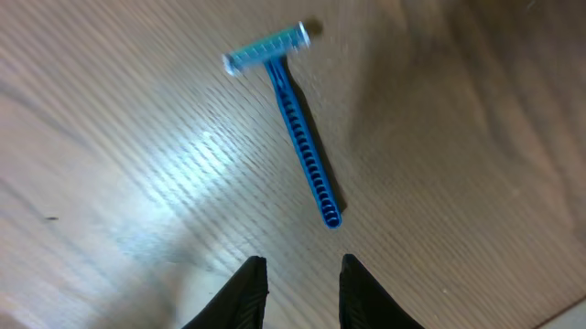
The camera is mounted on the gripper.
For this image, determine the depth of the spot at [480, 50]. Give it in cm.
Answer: 15.8 centimetres
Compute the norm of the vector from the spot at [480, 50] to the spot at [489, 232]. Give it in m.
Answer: 0.111 metres
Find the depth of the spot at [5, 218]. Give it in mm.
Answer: 206 millimetres
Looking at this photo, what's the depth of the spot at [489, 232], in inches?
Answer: 7.4 inches
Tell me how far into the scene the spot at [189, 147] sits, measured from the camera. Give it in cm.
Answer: 18.3 centimetres
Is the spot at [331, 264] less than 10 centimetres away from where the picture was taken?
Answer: No
